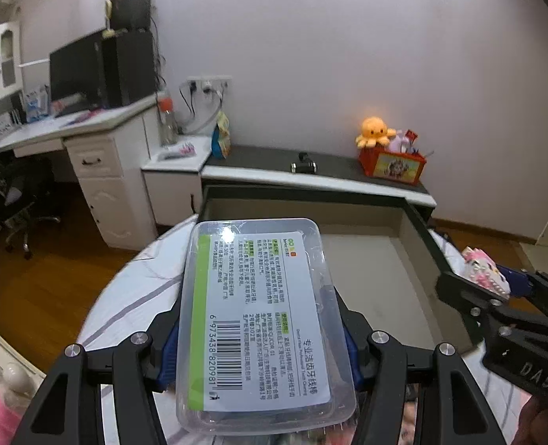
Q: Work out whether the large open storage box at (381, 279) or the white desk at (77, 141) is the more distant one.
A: The white desk is farther.
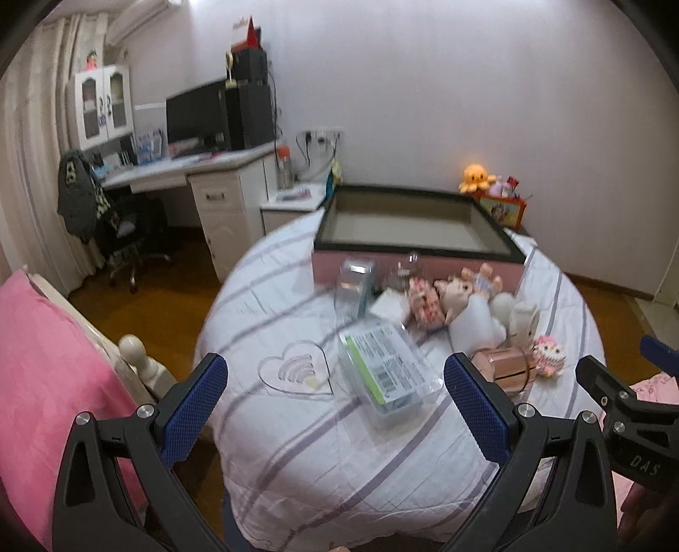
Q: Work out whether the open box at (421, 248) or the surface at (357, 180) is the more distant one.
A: The surface at (357, 180) is farther.
